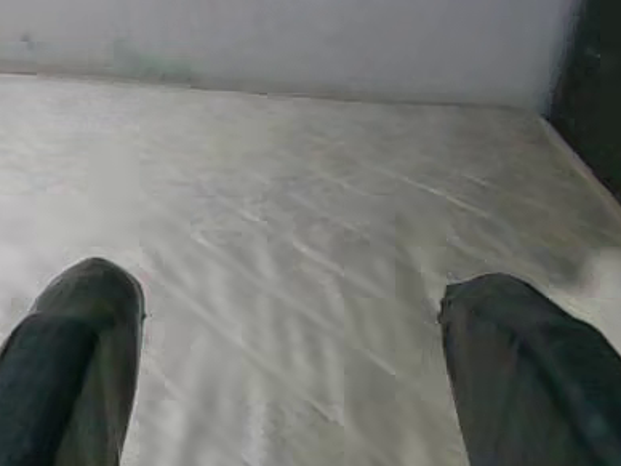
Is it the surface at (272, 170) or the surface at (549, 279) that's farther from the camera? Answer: The surface at (272, 170).
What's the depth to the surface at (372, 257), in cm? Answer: 85 centimetres.
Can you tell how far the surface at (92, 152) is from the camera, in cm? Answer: 102 centimetres.
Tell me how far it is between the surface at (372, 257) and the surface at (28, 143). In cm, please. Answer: 59 centimetres.
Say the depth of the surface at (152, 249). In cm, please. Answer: 81 centimetres.
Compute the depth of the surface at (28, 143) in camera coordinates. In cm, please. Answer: 102 centimetres.
